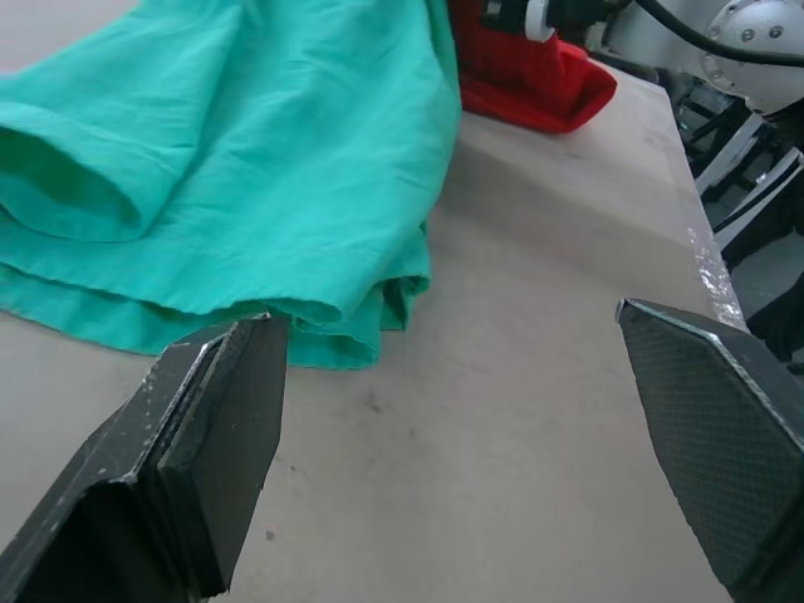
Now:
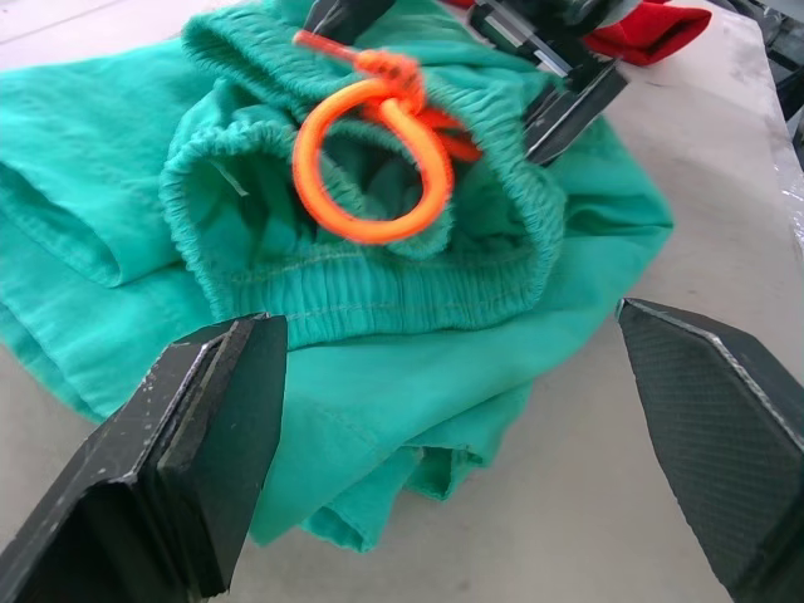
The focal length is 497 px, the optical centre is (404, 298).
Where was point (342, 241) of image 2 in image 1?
hidden
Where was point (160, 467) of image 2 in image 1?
on the gripper
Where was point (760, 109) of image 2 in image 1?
[670, 174]
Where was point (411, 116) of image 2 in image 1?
moved
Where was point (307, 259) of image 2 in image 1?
hidden
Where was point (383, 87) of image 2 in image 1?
moved
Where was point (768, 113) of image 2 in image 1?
[677, 177]
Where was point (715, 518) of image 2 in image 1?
on the gripper
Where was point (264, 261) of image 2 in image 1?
hidden
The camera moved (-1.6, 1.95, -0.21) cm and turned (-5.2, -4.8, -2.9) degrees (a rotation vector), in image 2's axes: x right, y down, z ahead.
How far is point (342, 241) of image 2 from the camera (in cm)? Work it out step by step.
Match in image 1: hidden, so can't triangulate
Depth by eye ≈ 13.4 cm
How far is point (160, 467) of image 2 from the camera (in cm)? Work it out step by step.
Match in image 1: it moves with the camera, so can't triangulate
Depth by eye ≈ 5.6 cm
